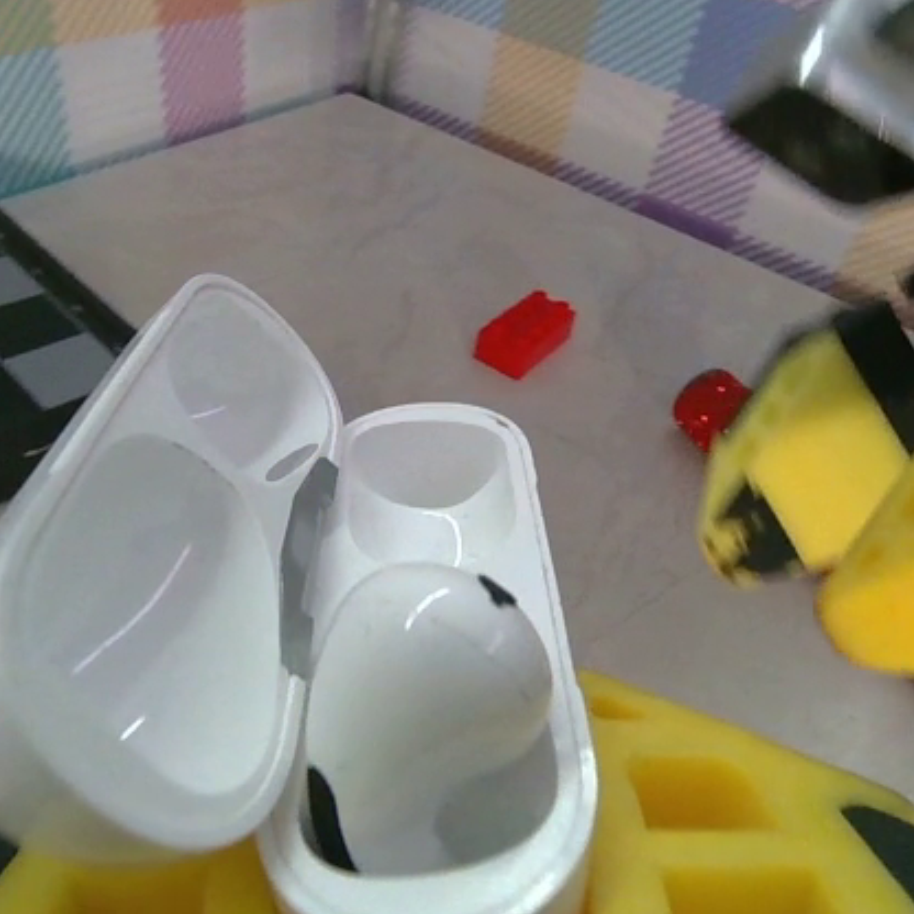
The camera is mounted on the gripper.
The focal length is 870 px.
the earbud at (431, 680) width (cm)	1.6
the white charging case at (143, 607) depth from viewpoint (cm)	5.4
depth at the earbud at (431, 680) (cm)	5.6
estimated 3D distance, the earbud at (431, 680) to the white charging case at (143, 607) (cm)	1.9
